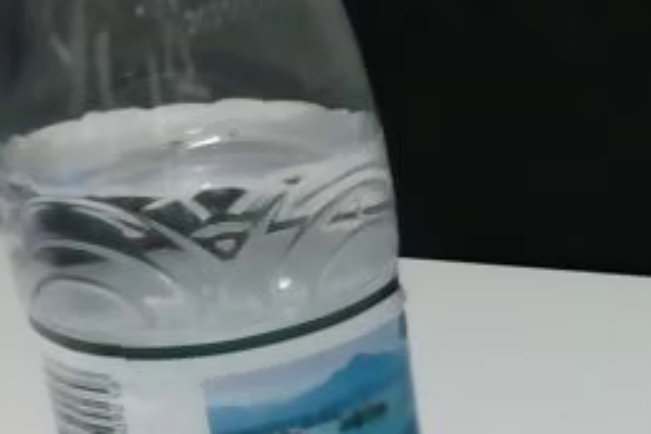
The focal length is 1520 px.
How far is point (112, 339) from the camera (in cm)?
23.5
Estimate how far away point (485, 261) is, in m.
0.674
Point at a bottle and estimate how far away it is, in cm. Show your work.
Position in the image: (190, 175)
Edge pixels: (39, 332), (398, 292)
Apparent size = sqrt((398 - 39)^2 + (332 - 292)^2) = 361 px
Actual size: about 5.7 cm
Depth = focal length * actual size / apparent size = 1520 * 5.7 / 361 = 24.0 cm
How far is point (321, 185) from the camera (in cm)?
23.5
